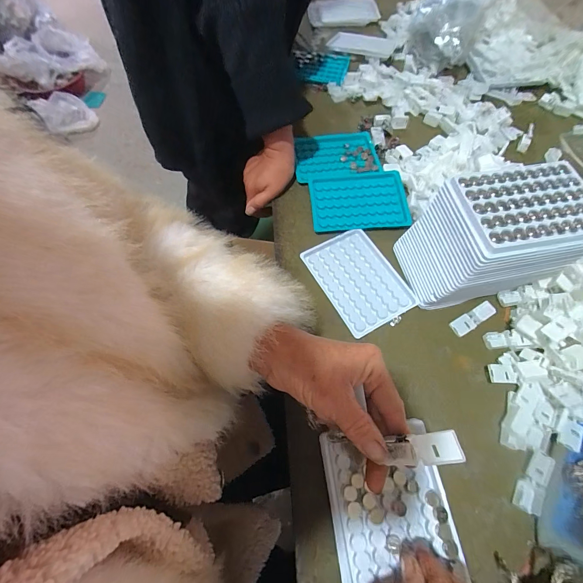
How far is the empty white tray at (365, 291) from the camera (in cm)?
38.4
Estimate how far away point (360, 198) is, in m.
0.434
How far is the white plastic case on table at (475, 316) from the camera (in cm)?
36.4
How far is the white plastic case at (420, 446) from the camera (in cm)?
21.2
